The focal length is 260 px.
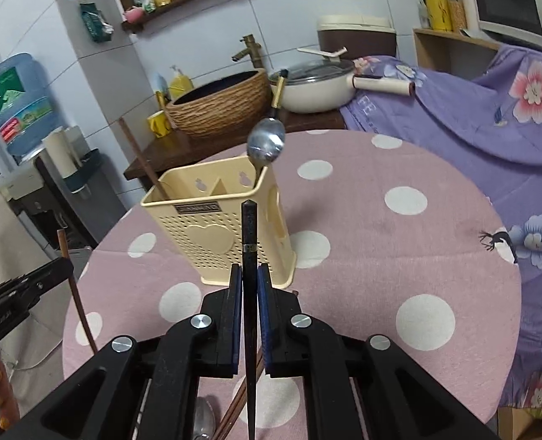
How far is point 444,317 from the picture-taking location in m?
0.220

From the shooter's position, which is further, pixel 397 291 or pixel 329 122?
pixel 329 122

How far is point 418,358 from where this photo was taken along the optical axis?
0.200 meters

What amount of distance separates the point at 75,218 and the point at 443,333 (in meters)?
1.065

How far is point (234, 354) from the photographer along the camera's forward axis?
0.071m

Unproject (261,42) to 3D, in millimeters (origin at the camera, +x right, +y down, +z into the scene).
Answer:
(-24, -754, 910)

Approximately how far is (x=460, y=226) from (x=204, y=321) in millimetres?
366

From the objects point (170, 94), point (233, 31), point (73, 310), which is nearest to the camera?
point (73, 310)

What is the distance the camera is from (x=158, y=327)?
311mm

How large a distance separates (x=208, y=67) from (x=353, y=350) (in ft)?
3.959

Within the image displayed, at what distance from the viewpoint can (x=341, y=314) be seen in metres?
0.269

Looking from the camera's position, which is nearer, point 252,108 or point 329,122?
point 329,122

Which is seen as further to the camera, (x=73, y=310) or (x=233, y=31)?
(x=233, y=31)

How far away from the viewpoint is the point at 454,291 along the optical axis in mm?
236

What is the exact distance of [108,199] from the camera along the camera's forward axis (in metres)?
0.943

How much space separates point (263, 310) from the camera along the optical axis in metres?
0.090

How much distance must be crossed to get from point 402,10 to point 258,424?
4.487 feet

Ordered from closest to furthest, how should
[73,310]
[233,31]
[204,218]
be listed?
1. [204,218]
2. [73,310]
3. [233,31]

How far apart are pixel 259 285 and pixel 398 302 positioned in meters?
0.222

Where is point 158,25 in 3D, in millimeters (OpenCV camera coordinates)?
(-493, -880, 834)

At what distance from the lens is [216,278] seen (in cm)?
34.1

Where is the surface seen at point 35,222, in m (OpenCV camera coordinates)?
(-1.007, 0.031, 0.760)

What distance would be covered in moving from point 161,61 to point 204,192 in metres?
1.044
